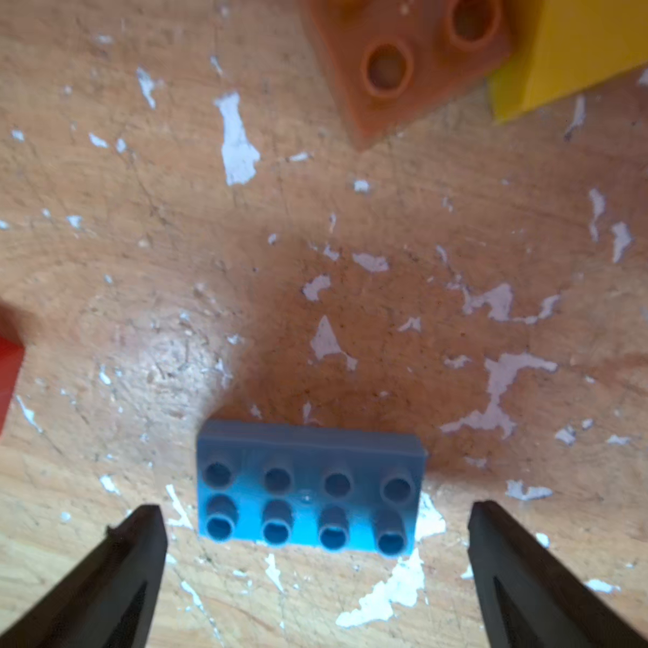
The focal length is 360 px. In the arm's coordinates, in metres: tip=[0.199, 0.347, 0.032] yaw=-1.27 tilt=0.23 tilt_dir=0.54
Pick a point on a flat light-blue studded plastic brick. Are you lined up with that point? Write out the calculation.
Flat light-blue studded plastic brick: pixel (305, 487)
Spot straight below the gripper: (319, 515)
Offset right in the picture ≈ -0.003 m
Offset up in the picture ≈ 0.006 m
Picture right, in the arm's axes = (cos(yaw), sin(yaw)) = (cos(-1.27), sin(-1.27)) = (0.296, -0.955)
Picture up, in the arm's axes = (-sin(yaw), cos(yaw)) = (0.955, 0.296)
Move = offset right × picture right + offset up × picture up = -0.003 × (0.296, -0.955) + 0.006 × (0.955, 0.296) = (0.005, 0.005) m
Target = tip + move = (0.199, 0.347) + (0.005, 0.005) = (0.204, 0.352) m
Length of the move = √(0.005² + 0.005²) = 0.007 m
Lined up (within 0.02 m)? 0.007 < 0.02, so yes
